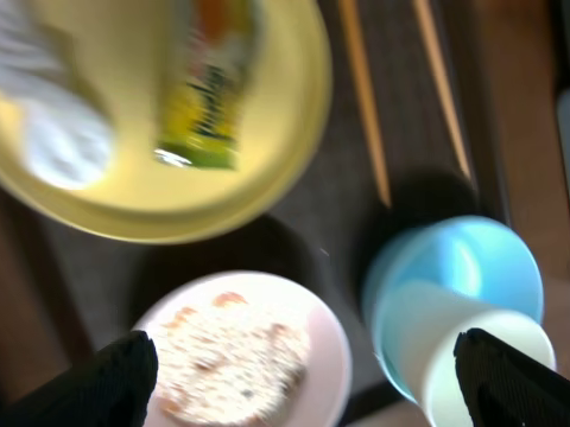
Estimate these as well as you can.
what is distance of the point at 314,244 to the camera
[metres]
0.25 m
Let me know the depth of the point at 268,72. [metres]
0.23 m
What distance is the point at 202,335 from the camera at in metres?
0.23 m
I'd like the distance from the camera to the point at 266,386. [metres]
0.23 m
